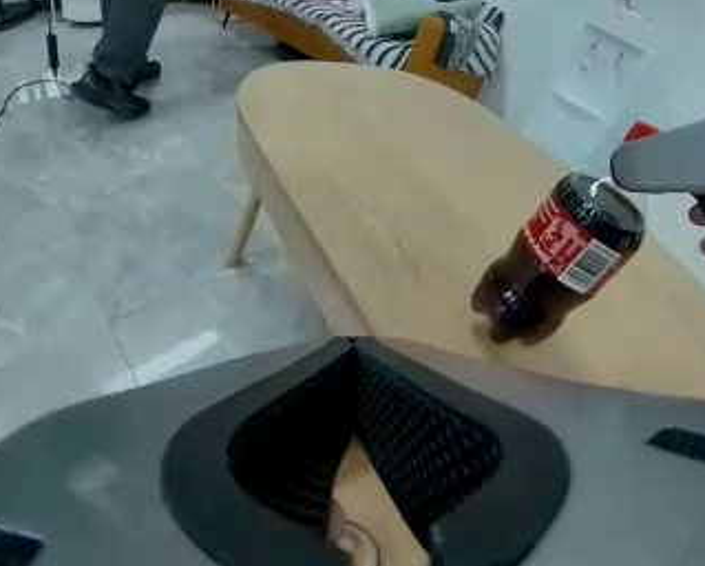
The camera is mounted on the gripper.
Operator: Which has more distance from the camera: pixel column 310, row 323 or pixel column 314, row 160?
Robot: Pixel column 310, row 323.
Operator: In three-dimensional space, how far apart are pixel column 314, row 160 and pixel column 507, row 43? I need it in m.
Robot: 1.58 m.
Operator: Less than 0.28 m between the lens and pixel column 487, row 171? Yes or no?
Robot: No.
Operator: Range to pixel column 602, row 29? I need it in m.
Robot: 0.78 m.
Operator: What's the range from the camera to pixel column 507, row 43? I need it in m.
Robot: 1.24 m.
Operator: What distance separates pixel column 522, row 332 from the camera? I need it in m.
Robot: 0.21 m.
